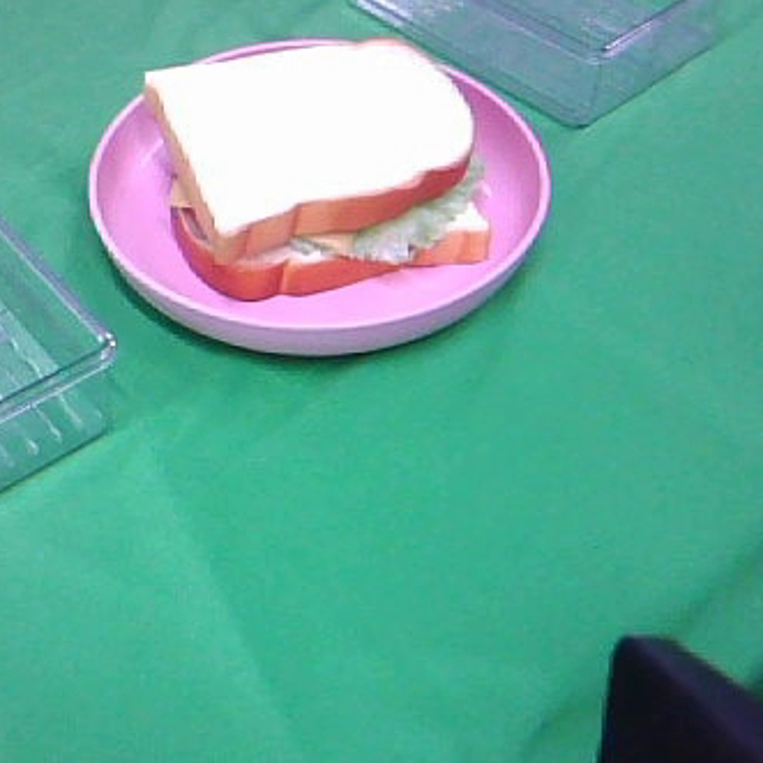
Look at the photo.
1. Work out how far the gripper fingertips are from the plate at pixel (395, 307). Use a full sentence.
Measured from the fingertips, the plate at pixel (395, 307) is 390 millimetres away.
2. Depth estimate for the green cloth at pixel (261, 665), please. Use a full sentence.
The green cloth at pixel (261, 665) lies at roughly 397 millimetres from the camera.
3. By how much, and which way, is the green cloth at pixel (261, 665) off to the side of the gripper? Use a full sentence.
The arm's lateral step to align the jaws with the green cloth at pixel (261, 665) is 4 millimetres to the right.
